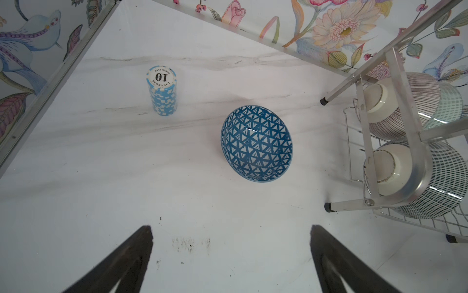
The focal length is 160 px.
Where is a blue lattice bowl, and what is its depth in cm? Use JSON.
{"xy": [257, 143], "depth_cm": 30.0}
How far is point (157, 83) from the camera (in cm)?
22.6
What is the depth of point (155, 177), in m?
0.247
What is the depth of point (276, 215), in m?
0.274
